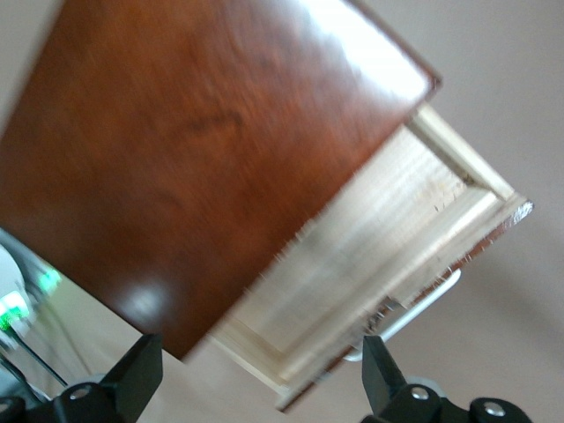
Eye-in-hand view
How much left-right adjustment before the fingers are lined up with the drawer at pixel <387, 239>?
Close to 12.1 centimeters to the right.
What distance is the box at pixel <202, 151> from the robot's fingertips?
The box at pixel <202, 151> is 16.8 centimeters away.
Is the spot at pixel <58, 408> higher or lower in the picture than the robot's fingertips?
In the picture, the spot at pixel <58, 408> appears lower than the robot's fingertips.
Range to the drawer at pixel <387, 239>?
That's 37.0 centimeters.
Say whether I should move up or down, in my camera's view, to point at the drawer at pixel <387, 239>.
Up, as the camera sees it.
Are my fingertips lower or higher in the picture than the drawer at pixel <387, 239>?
The fingertips are lower in the picture.
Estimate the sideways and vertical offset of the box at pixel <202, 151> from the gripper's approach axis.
You'd move 5.6 centimeters to the left and 10.4 centimeters up.
